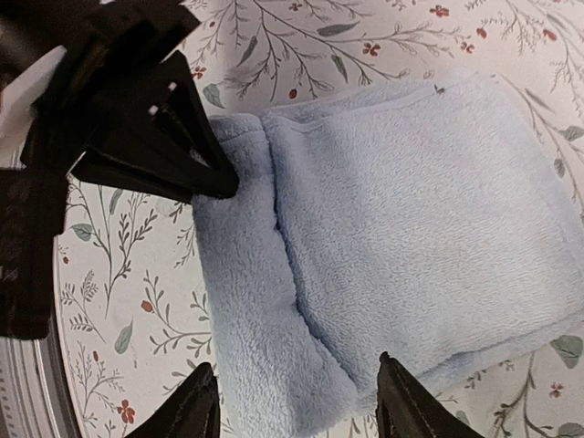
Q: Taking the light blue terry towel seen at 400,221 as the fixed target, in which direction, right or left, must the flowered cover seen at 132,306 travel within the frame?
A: Right.
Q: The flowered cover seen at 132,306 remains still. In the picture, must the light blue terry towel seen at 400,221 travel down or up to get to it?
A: Down.
